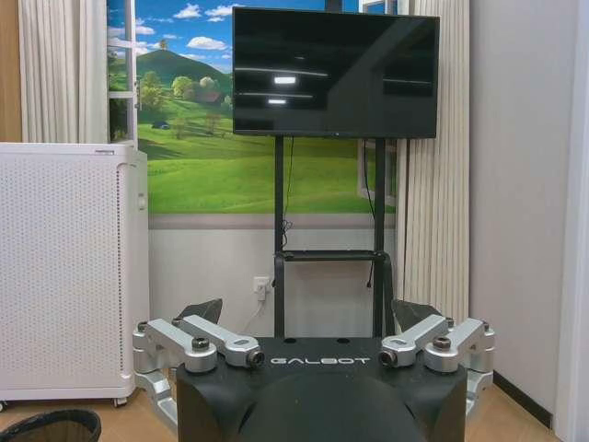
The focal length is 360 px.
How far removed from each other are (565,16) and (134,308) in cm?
196.7

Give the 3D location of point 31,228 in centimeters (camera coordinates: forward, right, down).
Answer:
(136.4, -98.6, 1.3)

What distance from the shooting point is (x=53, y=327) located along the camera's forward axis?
4.590 ft

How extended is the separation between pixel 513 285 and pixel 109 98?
6.969 feet

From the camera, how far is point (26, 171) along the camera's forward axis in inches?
52.99

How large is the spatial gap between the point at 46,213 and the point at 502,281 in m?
1.934

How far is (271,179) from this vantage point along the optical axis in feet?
6.266

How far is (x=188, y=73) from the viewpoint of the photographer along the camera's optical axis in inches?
72.76

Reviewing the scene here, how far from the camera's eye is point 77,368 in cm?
141.8

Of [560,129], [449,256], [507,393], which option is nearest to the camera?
[560,129]

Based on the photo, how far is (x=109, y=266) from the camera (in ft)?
4.566

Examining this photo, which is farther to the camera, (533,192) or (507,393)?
(507,393)

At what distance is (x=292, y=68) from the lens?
162.6 centimetres

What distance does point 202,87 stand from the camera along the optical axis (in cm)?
185.6

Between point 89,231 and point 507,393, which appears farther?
point 507,393

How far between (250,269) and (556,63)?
62.31 inches

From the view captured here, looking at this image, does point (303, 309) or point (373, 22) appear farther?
point (303, 309)

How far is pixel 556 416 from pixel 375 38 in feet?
5.539

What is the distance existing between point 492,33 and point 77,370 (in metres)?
2.323

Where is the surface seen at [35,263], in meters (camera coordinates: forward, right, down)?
(1.375, -0.980, 0.148)

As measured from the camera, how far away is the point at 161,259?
192.0cm

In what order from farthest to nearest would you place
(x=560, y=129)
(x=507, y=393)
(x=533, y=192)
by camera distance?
(x=507, y=393), (x=533, y=192), (x=560, y=129)

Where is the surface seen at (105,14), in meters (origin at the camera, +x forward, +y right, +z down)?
(1.741, -0.902, -1.031)
